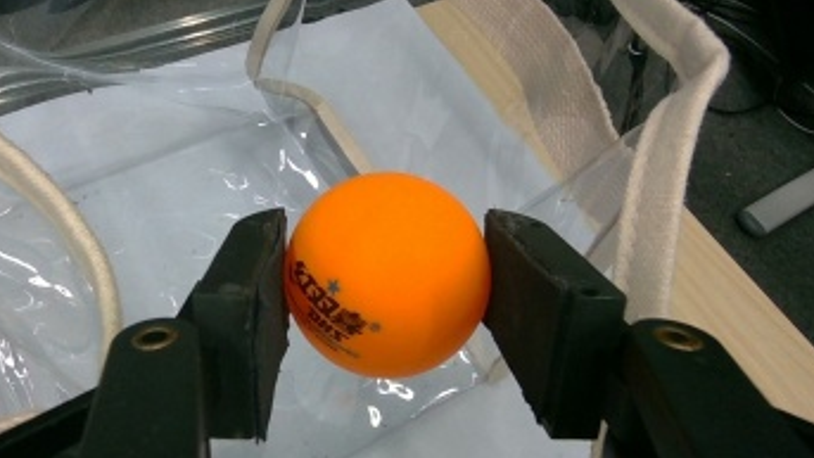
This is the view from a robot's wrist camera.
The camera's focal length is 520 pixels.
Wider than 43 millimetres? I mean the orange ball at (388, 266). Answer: no
